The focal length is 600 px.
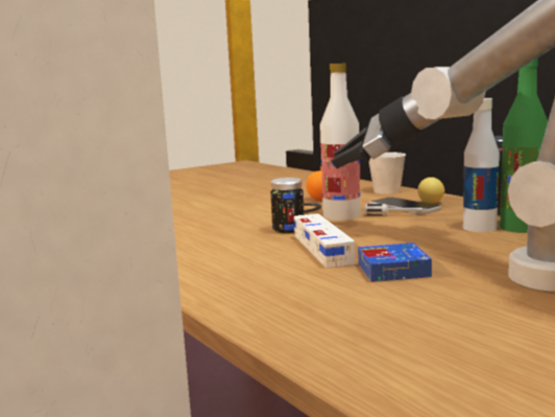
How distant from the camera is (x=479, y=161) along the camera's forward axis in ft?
3.31

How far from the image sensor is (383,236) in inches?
40.92

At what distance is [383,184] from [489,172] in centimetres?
40.7

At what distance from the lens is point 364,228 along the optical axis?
1.10 m

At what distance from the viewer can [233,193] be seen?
4.916 ft

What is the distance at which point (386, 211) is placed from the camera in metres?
1.18

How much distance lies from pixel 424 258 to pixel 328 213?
15.27 inches

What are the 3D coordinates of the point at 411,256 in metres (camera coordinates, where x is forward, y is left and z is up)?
(0.829, -0.189, -0.068)

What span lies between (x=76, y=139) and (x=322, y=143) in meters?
0.77

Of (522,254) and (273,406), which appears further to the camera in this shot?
(273,406)

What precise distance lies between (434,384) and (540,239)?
0.31m

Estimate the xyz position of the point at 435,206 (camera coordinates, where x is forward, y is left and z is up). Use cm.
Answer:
(121.5, -32.7, 0.4)

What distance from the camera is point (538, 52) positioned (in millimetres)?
766

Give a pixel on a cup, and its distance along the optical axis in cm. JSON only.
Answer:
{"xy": [387, 172], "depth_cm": 138.8}

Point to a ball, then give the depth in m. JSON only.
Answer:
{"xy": [431, 190], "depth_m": 1.247}

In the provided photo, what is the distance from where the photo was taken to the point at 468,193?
1.03 metres

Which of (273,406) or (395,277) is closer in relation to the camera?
(395,277)

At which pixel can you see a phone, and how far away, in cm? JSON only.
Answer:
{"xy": [407, 204], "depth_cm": 124.7}

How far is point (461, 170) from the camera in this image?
1699mm
